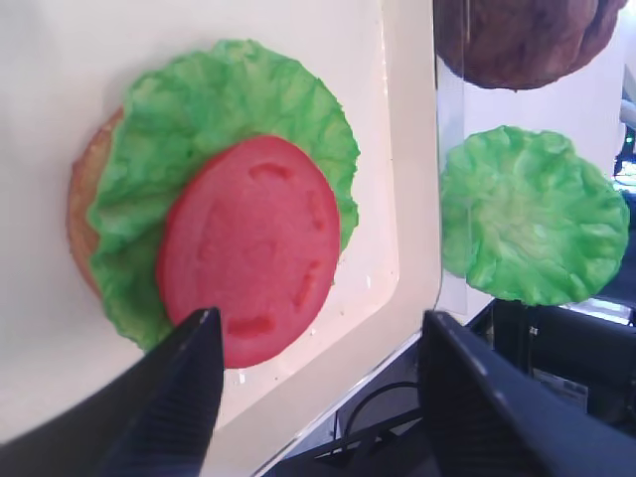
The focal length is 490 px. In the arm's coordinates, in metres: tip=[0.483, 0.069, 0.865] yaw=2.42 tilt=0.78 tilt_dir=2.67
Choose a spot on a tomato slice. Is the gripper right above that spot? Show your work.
Tomato slice: pixel (249, 249)
Where the gripper would land: (207, 280)
Offset right in the picture ≈ 0.017 m
Offset up in the picture ≈ 0.007 m
Picture right, in the arm's axes = (cos(yaw), sin(yaw)) = (cos(2.42), sin(2.42)) = (-0.751, 0.661)
Picture up, in the arm's axes = (-sin(yaw), cos(yaw)) = (-0.661, -0.751)
Move = offset right · picture right + offset up · picture up = 0.017 · (-0.751, 0.661) + 0.007 · (-0.661, -0.751) = (-0.017, 0.006) m
Target = tip + move = (0.483, 0.069) + (-0.017, 0.006) = (0.466, 0.075) m
Length of the move = √((-0.017)² + 0.006²) = 0.018 m
Lined up (within 0.02 m)? 0.018 < 0.02, so yes
